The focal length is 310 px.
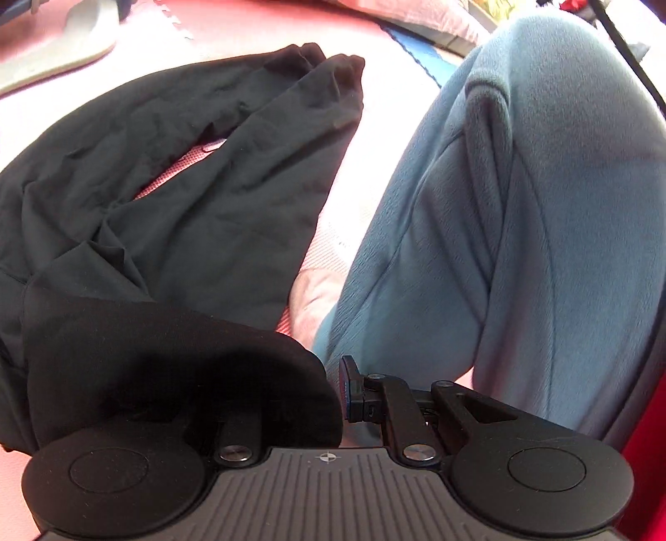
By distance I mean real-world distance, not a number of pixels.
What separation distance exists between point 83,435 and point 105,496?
2.3 cm

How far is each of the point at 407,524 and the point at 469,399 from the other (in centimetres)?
5.1

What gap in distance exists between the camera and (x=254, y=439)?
63 millimetres

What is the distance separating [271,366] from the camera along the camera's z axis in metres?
0.086

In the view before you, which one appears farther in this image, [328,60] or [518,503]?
[328,60]

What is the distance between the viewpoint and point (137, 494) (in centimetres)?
3.9

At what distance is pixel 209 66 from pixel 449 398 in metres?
0.510

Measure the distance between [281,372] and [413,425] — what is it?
0.040m

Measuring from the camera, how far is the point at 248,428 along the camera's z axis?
0.221ft

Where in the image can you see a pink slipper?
[312, 300]

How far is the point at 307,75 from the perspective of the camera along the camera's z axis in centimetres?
46.1

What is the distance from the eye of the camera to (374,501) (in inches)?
1.71

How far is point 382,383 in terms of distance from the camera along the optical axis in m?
0.099

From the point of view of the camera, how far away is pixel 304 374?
0.296 feet

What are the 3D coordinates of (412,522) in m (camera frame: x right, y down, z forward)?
(0.013, 0.038, 0.039)

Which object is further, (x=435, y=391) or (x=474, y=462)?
(x=435, y=391)

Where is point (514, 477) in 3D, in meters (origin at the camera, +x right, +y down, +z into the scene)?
(0.035, 0.036, 0.044)

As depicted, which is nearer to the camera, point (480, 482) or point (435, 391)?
point (480, 482)
